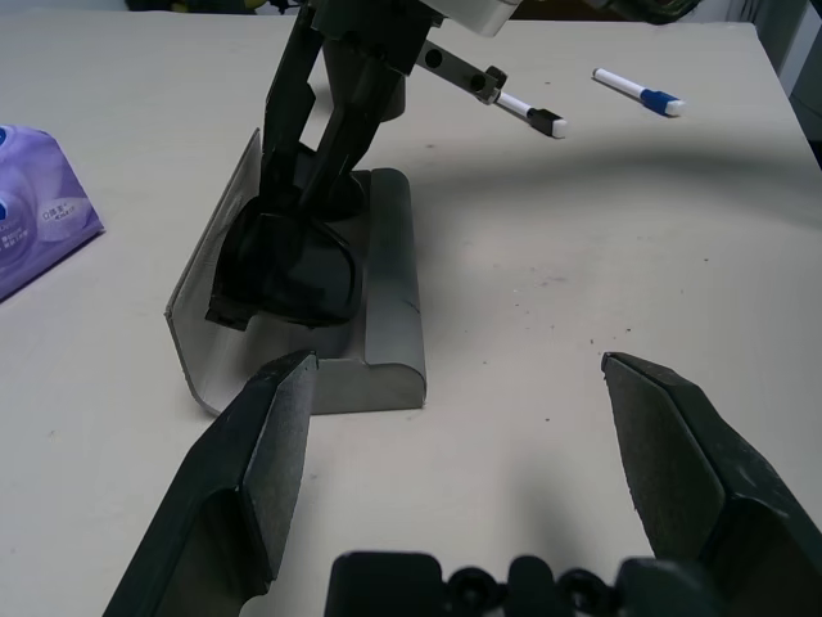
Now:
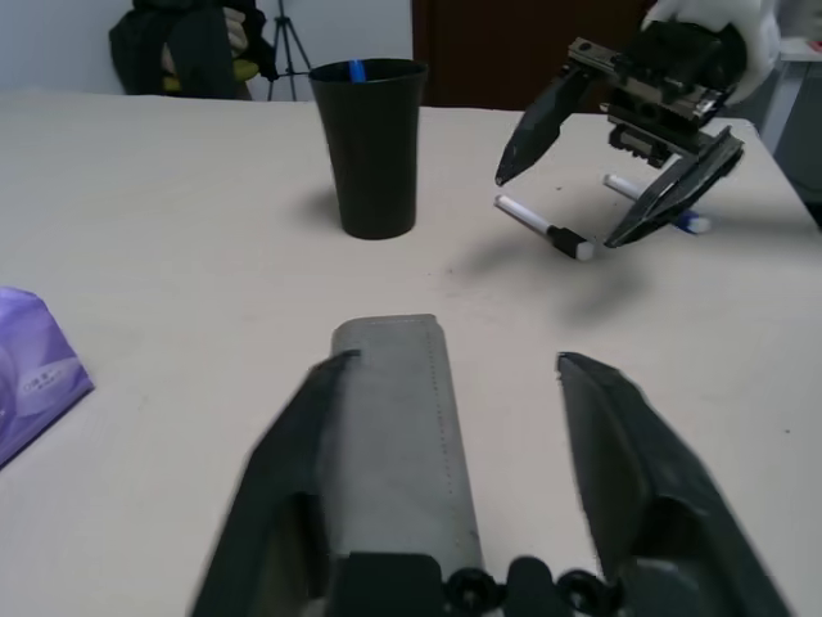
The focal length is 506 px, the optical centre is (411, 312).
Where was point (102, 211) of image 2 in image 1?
[109, 103]
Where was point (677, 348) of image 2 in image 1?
[631, 204]
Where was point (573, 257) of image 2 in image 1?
[549, 135]
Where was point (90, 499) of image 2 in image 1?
[102, 304]
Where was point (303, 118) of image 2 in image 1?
hidden
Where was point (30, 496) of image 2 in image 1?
[52, 302]
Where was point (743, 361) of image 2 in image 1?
[689, 213]
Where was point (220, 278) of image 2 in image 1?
[218, 153]
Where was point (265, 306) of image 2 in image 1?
hidden
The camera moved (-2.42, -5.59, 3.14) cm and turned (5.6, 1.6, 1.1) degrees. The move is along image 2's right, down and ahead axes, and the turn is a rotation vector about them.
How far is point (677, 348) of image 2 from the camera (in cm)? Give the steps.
Match in image 1: (631, 204)
Lens distortion: small
Corrected for the turn = (631, 204) rotated by (-5.6, -1.6, -1.1) degrees = (609, 252)
Shift in y = 252 - 348 = -96 px
Pixels from centre = 252 - 312 = -60 px
Depth = (focal length * move down - pixels from centre * move ahead) / shift = (506 * (-5.59) - (-60) * 3.14) / (-96) = (-2828.54 - (-188.4)) / (-96) = -2640.14 / (-96) = 27.5 cm
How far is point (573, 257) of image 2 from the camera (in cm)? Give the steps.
Match in image 1: (549, 135)
Lens distortion: small
Corrected for the turn = (549, 135) rotated by (-5.6, -1.6, -1.1) degrees = (527, 187)
Shift in y = 187 - 257 = -70 px
Pixels from centre = 187 - 312 = -125 px
Depth = (focal length * move down - pixels from centre * move ahead) / shift = (506 * (-5.59) - (-125) * 3.14) / (-70) = (-2828.54 - (-392.5)) / (-70) = -2436.04 / (-70) = 34.8 cm
